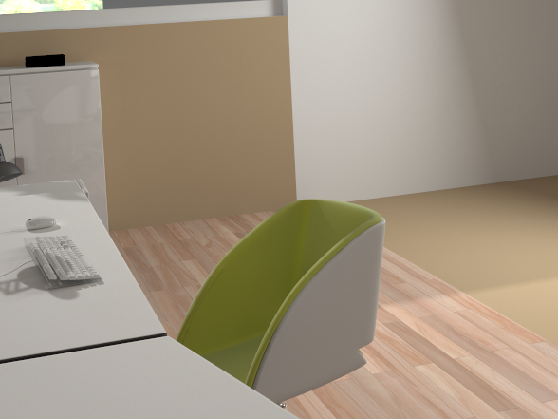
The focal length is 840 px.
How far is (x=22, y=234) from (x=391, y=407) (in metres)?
1.39

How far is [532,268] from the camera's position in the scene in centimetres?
443

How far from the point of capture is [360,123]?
229 inches

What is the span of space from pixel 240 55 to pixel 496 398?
3.00m

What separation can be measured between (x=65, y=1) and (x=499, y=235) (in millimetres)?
2971

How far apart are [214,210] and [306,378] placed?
343 centimetres

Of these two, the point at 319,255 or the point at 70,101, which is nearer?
the point at 319,255

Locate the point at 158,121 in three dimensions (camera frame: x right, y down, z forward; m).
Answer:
(-0.78, -0.56, 5.34)

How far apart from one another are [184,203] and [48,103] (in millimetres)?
1210

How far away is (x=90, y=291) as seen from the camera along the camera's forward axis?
2.20m

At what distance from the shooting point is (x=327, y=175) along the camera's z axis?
19.1 ft

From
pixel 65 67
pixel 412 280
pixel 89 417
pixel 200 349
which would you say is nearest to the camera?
pixel 89 417

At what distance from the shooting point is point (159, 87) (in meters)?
5.29

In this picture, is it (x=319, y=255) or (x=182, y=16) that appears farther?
(x=182, y=16)

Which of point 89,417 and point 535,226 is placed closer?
point 89,417

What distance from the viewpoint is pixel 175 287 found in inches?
170

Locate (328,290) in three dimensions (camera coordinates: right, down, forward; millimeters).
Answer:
(126, 201, 2239)

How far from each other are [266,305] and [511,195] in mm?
3759

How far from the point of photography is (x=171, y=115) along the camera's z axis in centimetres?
536

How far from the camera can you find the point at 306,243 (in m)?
2.59

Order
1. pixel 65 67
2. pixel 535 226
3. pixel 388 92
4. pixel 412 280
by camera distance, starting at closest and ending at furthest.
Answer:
pixel 412 280 < pixel 65 67 < pixel 535 226 < pixel 388 92

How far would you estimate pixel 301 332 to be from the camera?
220cm

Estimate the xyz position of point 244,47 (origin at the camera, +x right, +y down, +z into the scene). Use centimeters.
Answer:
(-22, -106, 542)
